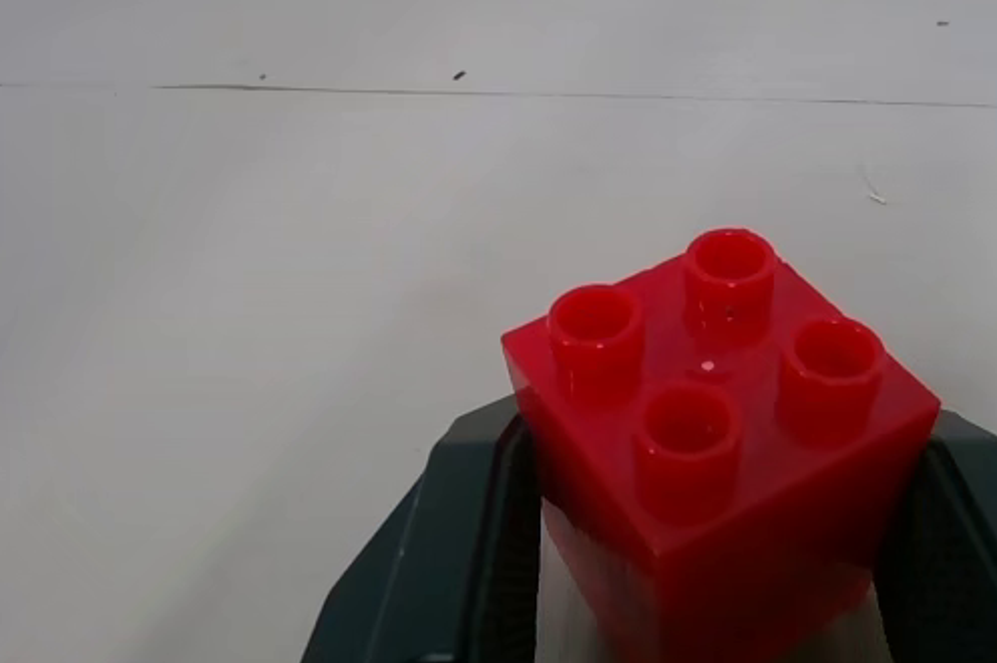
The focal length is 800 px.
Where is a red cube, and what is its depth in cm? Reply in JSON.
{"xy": [730, 428], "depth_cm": 6.7}
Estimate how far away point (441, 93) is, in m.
0.182
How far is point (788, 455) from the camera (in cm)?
7.1
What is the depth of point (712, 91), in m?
0.177
